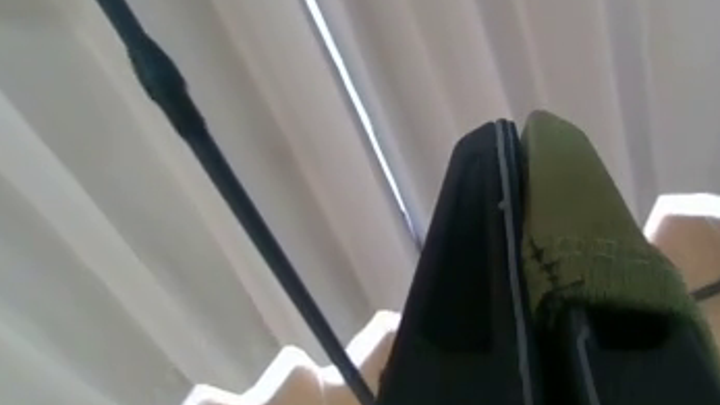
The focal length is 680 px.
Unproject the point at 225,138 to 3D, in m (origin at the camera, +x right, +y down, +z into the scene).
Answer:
(-0.182, -0.090, 0.978)

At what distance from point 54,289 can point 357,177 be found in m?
0.49

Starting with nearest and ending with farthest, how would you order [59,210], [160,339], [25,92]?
[25,92], [59,210], [160,339]

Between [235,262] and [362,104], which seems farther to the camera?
[235,262]

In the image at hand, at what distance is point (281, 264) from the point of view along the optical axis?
2.521 ft

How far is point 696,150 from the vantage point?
3.828 feet

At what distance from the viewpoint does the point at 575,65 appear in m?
1.00

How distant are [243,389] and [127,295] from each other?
1.036 feet

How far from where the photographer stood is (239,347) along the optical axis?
50.49 inches

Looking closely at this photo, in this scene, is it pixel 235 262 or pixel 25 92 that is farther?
pixel 235 262

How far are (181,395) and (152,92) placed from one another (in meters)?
0.89

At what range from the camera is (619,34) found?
3.197ft

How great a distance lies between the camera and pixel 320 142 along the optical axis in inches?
40.35

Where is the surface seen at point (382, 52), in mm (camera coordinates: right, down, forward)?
(32, -205, 935)

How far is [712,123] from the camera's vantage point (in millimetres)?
1121

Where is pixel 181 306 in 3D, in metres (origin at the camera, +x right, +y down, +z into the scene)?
(-0.285, 0.167, 1.175)

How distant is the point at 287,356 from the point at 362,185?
437 millimetres

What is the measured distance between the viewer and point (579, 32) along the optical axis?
0.96 m

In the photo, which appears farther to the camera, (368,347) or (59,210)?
(368,347)

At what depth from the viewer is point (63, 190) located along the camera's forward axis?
99.8 centimetres

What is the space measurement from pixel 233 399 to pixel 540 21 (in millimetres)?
900

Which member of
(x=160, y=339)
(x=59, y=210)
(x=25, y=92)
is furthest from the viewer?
(x=160, y=339)

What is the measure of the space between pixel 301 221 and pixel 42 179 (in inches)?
14.26
